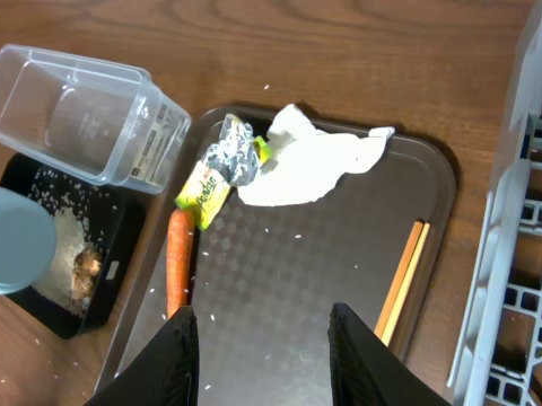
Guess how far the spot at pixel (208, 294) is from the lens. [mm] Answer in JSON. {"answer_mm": 398}
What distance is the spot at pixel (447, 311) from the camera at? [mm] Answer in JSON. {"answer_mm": 302}
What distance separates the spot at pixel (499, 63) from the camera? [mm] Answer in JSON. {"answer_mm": 328}
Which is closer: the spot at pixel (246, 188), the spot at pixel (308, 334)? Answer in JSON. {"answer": "spot at pixel (308, 334)"}
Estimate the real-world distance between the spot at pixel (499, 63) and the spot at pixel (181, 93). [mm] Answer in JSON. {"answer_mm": 361}
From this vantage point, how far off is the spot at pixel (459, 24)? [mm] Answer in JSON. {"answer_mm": 351}
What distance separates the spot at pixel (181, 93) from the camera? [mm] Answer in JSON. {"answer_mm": 484}
